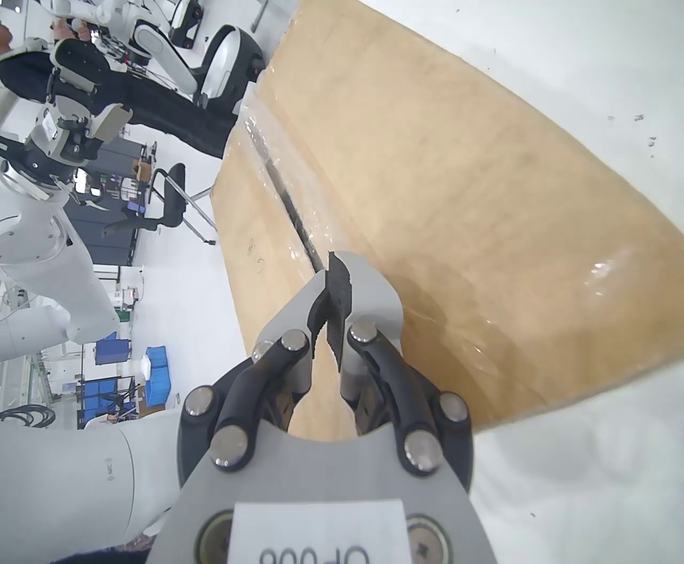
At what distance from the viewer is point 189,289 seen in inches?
104.55

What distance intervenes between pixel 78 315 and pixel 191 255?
7.945ft

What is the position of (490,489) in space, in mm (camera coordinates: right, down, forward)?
(144, 197, 213)

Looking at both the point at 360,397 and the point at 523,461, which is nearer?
the point at 360,397

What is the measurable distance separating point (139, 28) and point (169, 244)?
2437mm

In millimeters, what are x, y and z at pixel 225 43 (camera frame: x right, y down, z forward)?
(-754, -1623, 1724)

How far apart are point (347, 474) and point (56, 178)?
44.0cm

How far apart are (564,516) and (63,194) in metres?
0.625

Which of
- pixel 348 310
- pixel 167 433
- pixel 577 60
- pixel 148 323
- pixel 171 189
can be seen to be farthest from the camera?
pixel 148 323

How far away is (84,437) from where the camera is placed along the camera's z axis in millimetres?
433

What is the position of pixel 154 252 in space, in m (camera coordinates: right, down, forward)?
(-2.735, -0.292, 3.889)

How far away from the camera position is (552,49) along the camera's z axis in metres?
0.191

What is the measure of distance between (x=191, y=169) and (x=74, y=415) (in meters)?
4.582

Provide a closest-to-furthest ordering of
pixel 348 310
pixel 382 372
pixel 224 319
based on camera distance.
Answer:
pixel 382 372
pixel 348 310
pixel 224 319

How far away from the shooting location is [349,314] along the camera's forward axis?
3.66 inches

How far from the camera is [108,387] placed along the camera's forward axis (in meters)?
4.226

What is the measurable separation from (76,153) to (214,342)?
2148mm

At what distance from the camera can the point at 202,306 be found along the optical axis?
2.382m

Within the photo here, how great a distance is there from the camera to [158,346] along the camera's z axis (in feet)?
10.818

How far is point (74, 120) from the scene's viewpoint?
0.828 ft

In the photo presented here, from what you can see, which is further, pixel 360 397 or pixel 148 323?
pixel 148 323

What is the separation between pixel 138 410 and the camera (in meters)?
3.016

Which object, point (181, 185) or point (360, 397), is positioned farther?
point (181, 185)
